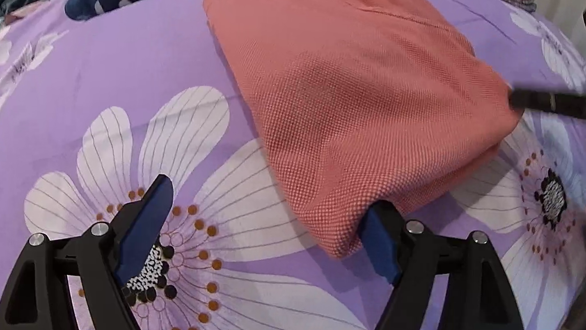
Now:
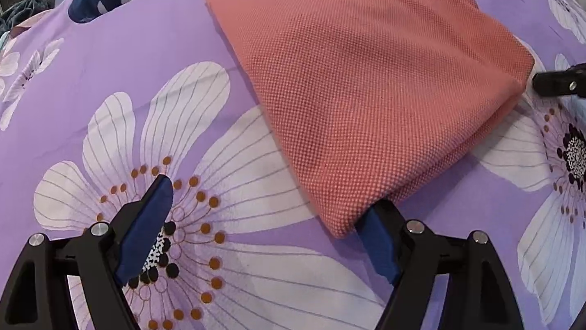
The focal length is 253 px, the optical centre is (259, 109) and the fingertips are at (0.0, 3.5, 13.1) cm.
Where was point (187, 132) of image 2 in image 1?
[187, 158]
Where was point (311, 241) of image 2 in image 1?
[304, 272]
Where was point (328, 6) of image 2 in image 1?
[330, 44]
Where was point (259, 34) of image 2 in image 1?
[261, 65]
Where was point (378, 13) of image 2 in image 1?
[379, 56]
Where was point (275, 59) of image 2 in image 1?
[276, 94]
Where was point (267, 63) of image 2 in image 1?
[267, 97]
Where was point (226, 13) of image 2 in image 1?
[229, 38]
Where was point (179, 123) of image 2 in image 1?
[178, 148]
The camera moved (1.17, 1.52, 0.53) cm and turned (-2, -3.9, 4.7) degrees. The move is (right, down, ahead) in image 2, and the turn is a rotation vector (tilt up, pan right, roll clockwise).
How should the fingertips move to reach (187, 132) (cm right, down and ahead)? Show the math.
Match in image 1: (187, 158)
Lens distortion: small
With the camera's turn undone = (187, 158) rotated by (2, 3.9, -4.7) degrees = (209, 153)
Parallax in x = 209 - 187 = 22 px
Pixels from centre = 209 - 259 = -50 px
Depth = (focal length * move right - pixels from centre * move ahead) / parallax = (253 * 1.17 - (-50) * 0.53) / 22 = (296.01 - (-26.5)) / 22 = 322.51 / 22 = 14.7 cm
Right of the camera: about -4.3 cm
Down from the camera: about 1.4 cm
From the fingertips = (right, down, depth) - fingertips = (-4.3, 1.4, 14.7) - (0.0, 3.5, 13.1) = (-4.3, -2.1, 1.6) cm
If I closed now, would that point be between the fingertips? no
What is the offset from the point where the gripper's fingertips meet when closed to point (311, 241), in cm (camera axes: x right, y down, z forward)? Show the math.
Match in image 1: (304, 272)
Lens distortion: too large to triangulate
Depth: about 10.1 cm
Right of the camera: about 2.3 cm
Down from the camera: about 5.9 cm
From the fingertips = (right, down, depth) - fingertips = (2.3, 5.9, 10.1) - (0.0, 3.5, 13.1) = (2.3, 2.4, -3.0) cm
If I closed now, would that point be between the fingertips? maybe
